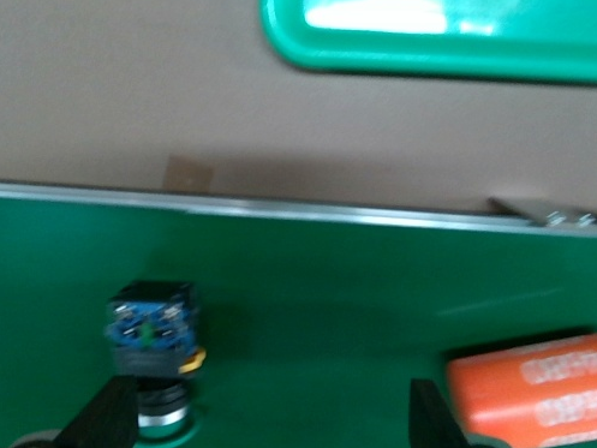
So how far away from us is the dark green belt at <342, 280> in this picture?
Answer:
About 0.230 m
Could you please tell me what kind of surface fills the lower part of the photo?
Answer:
A smooth, dark green surface
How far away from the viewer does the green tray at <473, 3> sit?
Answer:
About 0.259 m
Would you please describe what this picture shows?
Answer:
A slightly blurry view from above shows a green surface with a metal edge, a small device with a blue circuit-board-like face, an orange cylindrical object, dark gripper fingers, and part of a shiny green tray on a greyish-brown surface.
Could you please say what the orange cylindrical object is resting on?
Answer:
It is resting on the dark green surface.
